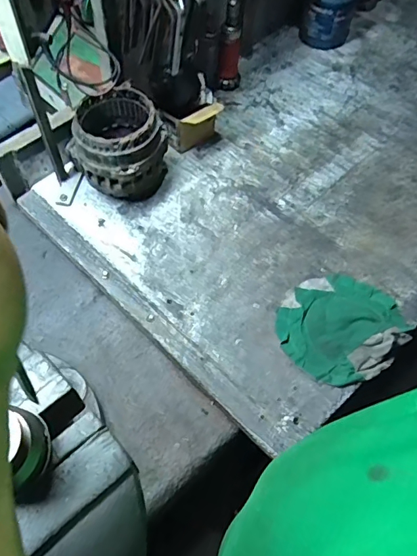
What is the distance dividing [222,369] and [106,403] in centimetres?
16.1

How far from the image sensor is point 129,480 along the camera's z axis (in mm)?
283

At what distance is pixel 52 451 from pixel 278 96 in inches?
30.68

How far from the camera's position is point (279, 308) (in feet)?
2.064

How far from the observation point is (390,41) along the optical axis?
0.976 meters

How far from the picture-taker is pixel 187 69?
72.8 cm

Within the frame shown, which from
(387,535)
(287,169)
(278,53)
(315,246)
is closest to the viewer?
(387,535)

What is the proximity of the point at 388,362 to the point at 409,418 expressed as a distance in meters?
0.320

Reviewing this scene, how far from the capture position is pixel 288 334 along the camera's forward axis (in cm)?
60.6

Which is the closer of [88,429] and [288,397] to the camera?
[88,429]

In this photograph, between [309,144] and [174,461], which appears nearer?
[174,461]

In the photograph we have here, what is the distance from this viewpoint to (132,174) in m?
0.667

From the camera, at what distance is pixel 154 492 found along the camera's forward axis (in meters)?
0.511

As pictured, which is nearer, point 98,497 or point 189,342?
point 98,497

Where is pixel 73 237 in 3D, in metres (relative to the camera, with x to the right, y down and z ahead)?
(-0.214, -0.057, 0.700)

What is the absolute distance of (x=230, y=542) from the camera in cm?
33.6

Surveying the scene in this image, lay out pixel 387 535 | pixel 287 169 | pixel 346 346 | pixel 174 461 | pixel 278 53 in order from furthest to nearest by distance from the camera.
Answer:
1. pixel 278 53
2. pixel 287 169
3. pixel 346 346
4. pixel 174 461
5. pixel 387 535

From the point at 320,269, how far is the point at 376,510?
462 millimetres

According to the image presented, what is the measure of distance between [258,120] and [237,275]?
1.078 feet

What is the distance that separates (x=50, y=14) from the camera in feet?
1.843

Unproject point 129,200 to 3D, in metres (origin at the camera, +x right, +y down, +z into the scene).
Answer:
(-0.131, -0.116, 0.732)

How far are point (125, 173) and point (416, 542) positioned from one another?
1.882ft

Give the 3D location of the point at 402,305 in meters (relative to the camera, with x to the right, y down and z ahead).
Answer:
(0.265, 0.046, 0.645)
